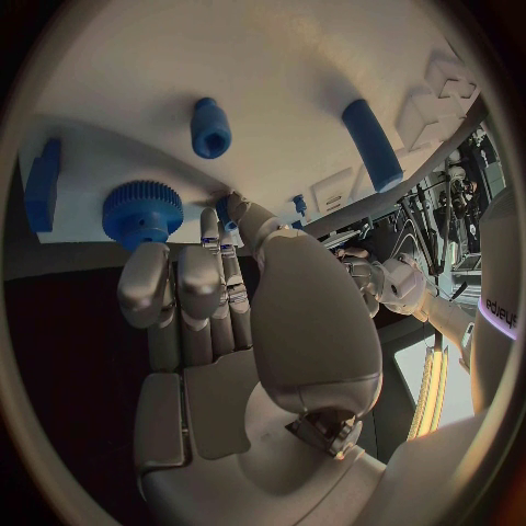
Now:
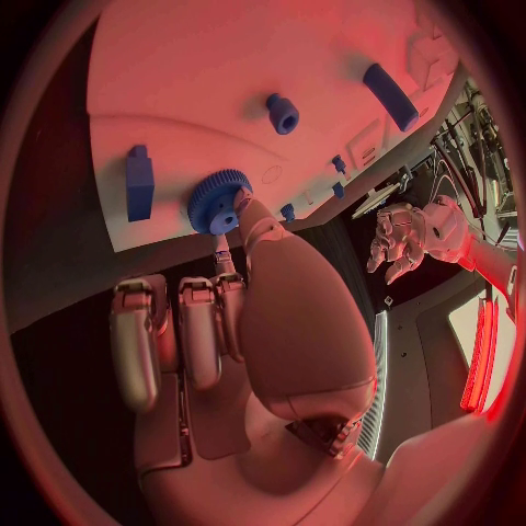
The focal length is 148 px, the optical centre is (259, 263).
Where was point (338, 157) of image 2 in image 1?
[299, 197]
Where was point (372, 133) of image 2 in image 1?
[341, 181]
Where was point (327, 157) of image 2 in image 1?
[287, 194]
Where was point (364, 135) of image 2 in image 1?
[332, 181]
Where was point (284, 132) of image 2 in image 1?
[206, 153]
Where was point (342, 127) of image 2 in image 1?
[308, 166]
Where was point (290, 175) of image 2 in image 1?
hidden
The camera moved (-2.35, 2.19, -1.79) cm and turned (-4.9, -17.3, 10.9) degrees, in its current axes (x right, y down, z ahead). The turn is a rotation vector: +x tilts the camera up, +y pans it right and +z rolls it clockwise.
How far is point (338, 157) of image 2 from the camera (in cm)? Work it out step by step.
In image 1: (299, 197)
Lens distortion: too large to triangulate
Depth ≈ 15.8 cm
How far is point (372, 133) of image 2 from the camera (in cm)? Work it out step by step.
In image 1: (341, 181)
Lens distortion: too large to triangulate
Depth ≈ 12.1 cm
